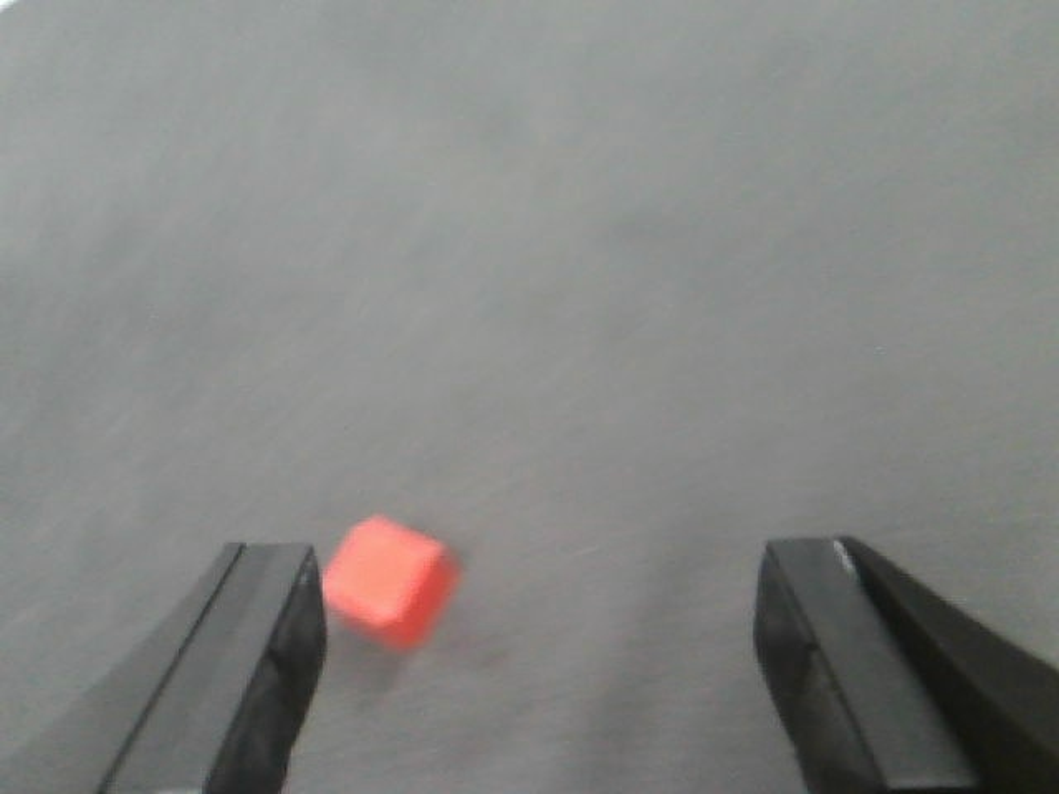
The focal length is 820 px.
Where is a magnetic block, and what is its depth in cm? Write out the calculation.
Location: (391, 578)
Edges: (336, 552), (443, 609)
Size in pixels = sqrt((443 - 336)^2 + (609 - 552)^2) = 121 px
Actual size: about 5.3 cm
Depth = focal length * actual size / size in pixels = 820 * 5.3 / 121 = 35.9 cm
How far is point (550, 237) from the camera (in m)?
0.481
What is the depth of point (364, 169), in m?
0.540
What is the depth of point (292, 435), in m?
0.424
